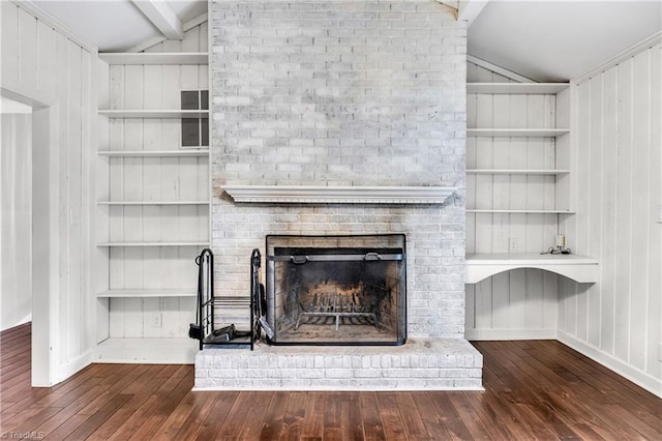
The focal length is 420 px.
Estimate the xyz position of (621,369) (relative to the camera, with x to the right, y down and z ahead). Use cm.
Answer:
(210, 108, 301)

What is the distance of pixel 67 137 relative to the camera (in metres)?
3.03

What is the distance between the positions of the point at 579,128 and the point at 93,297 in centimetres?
428

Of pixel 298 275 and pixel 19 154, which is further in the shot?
pixel 19 154

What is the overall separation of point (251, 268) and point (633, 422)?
246 cm

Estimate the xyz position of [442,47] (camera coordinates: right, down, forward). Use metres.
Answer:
(0.83, -1.30, 3.12)

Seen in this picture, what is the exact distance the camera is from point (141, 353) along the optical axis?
330cm

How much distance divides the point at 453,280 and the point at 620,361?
1.32 meters

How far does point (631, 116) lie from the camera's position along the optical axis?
2.95 metres

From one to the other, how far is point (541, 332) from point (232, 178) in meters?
3.11

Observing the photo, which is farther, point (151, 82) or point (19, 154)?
point (19, 154)

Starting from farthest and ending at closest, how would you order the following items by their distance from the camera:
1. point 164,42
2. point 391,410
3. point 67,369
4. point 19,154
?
point 19,154 > point 164,42 > point 67,369 > point 391,410

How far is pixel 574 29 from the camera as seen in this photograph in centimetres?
293

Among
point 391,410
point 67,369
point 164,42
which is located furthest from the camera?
point 164,42

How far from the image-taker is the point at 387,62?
3.11m

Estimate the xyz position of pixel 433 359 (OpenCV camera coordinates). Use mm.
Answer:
(697, 942, 2811)

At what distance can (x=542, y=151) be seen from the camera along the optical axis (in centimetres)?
388

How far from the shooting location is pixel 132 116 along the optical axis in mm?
3502

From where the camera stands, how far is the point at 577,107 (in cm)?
361

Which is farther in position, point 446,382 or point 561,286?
point 561,286

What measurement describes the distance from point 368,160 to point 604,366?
93.8 inches

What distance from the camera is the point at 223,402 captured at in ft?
8.47

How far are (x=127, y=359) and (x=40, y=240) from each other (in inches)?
44.3
